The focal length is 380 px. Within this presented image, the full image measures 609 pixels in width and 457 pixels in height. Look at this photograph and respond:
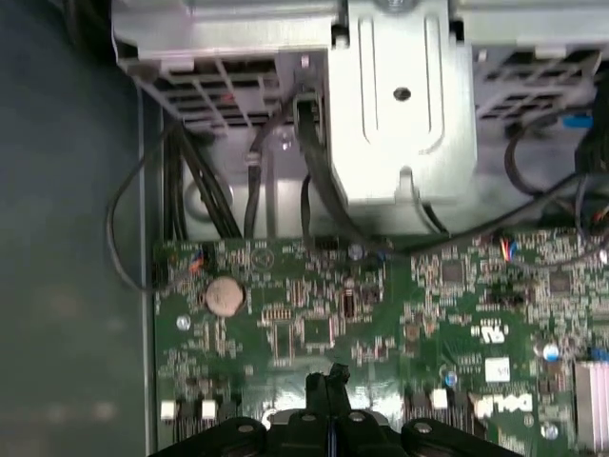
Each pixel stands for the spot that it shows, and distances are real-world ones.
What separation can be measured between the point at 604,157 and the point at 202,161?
0.191 metres

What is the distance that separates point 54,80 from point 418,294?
0.190 metres

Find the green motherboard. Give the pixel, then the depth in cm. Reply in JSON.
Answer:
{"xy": [304, 325], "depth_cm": 20.6}

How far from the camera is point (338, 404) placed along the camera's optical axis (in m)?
0.126

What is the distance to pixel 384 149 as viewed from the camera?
125 millimetres

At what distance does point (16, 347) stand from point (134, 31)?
10.9cm

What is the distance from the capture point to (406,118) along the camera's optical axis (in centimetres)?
12.5

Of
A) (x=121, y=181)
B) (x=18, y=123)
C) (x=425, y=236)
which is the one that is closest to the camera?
(x=18, y=123)

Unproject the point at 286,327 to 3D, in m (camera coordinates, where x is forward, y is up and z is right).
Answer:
(0.206, -0.051, -0.009)

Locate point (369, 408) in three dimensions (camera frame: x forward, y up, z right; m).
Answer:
(0.204, -0.095, 0.036)

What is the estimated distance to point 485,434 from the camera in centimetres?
18.5

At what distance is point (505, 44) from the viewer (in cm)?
12.9

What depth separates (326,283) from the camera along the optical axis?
0.207 meters

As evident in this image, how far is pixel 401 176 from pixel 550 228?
134 millimetres

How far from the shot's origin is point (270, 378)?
205mm

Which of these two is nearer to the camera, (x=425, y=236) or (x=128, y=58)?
(x=128, y=58)

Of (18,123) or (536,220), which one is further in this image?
(536,220)

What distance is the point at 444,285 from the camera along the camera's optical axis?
0.206m
